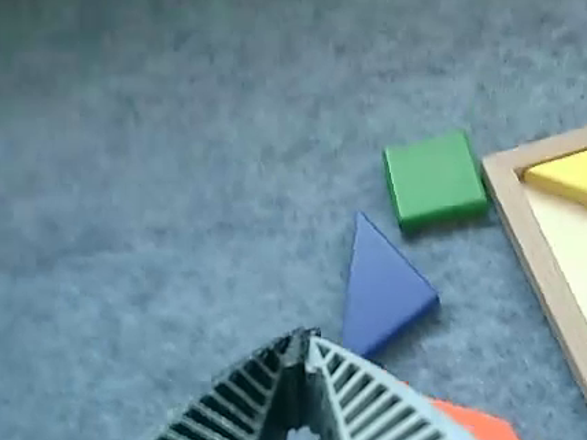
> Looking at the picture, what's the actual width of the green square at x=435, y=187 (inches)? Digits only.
1.4
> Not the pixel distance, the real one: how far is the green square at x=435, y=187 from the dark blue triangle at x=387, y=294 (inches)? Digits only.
1.8
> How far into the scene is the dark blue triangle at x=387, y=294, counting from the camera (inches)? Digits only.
8.9
